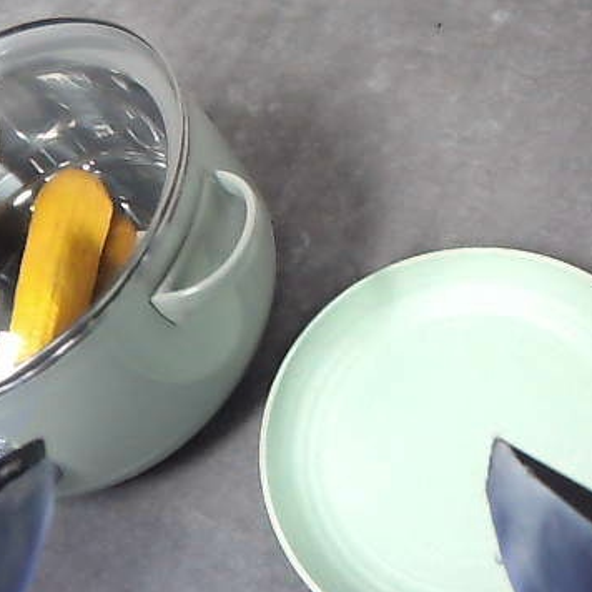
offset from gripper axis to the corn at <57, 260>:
4.6 in to the left, then 1.9 in down
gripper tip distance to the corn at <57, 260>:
12.1 in
